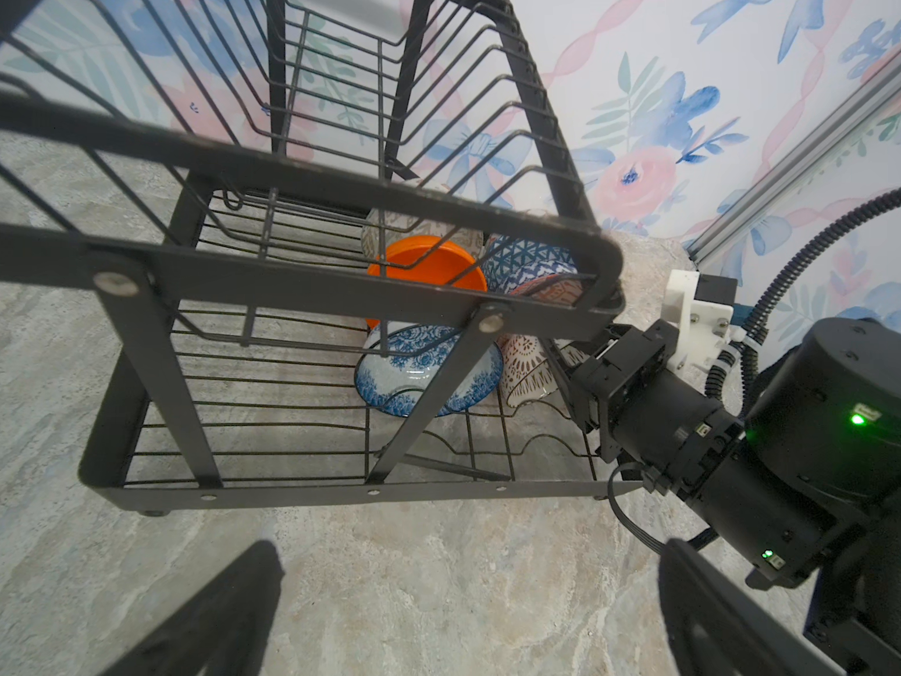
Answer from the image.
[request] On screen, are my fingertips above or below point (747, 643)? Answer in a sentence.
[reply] In the image, the fingertips are above point (747, 643).
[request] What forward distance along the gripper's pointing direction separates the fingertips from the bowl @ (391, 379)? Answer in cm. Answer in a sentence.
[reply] In the gripper's forward direction, the gap from the tips to the bowl @ (391, 379) measures 22.6 centimetres.
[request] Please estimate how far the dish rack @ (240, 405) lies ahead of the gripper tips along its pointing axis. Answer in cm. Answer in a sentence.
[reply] The remaining forward travel before the fingers are even with the dish rack @ (240, 405) is 19.4 centimetres.
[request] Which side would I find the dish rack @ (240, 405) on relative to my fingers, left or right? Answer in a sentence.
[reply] In this image, the dish rack @ (240, 405) sits on the gripper's left.
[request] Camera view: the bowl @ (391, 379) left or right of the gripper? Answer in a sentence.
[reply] To bring the tool in line with the bowl @ (391, 379), nudge it left.
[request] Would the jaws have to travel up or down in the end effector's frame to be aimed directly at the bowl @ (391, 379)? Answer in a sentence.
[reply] In gripper coordinates, pointing straight at the bowl @ (391, 379) requires the gripper to move down.
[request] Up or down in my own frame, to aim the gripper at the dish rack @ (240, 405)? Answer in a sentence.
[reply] In the tool frame, pointing straight at the dish rack @ (240, 405) requires the gripper to move down.
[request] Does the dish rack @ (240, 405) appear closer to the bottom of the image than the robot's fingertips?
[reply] No.
